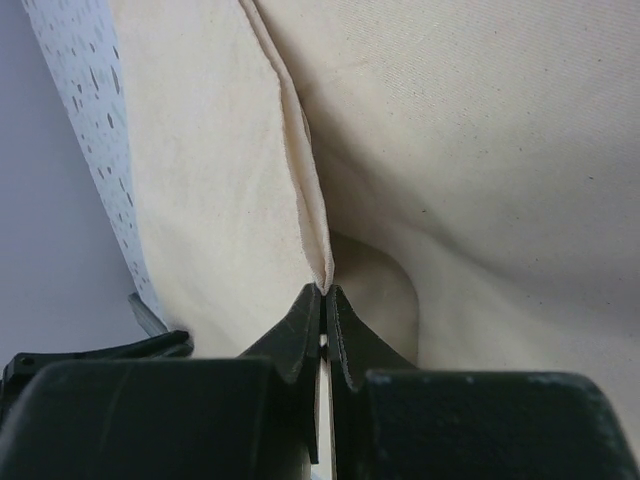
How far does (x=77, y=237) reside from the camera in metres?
0.733

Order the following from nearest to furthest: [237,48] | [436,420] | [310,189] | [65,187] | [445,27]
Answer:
1. [436,420]
2. [445,27]
3. [310,189]
4. [237,48]
5. [65,187]

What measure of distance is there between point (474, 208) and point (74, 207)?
772mm

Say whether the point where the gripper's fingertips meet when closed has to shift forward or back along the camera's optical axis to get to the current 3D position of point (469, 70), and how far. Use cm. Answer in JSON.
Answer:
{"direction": "back", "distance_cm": 2.3}

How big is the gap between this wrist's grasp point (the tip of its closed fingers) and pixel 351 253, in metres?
0.046

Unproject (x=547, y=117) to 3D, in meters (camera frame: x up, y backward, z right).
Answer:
(0.038, -0.115, 0.065)

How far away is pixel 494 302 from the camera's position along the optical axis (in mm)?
155

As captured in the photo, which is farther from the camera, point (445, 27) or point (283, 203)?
point (283, 203)

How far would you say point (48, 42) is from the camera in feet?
1.665

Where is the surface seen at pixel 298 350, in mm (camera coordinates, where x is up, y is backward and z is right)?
(-22, -84, -6)

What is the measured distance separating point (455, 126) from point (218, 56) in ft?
0.440

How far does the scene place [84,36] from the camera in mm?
395

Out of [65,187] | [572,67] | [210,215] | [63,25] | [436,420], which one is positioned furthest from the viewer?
[65,187]

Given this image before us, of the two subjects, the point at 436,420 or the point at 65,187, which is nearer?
the point at 436,420

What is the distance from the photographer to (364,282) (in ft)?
0.568

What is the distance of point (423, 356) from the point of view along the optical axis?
200mm

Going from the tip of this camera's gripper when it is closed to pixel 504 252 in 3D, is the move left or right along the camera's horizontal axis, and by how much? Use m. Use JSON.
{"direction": "right", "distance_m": 0.066}

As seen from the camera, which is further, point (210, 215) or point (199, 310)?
point (199, 310)

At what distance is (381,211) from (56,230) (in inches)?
29.07

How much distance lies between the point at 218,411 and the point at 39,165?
806mm

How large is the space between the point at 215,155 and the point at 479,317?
0.161 metres

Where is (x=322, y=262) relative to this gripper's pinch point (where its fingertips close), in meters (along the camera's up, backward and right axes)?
(0.012, 0.000, -0.001)

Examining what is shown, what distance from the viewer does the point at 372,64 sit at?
6.00 inches

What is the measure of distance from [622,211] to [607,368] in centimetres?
5.7

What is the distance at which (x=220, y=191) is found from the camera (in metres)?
0.221

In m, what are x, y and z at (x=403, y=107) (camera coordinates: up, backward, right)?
(0.053, -0.150, 0.029)

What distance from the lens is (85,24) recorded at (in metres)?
0.379
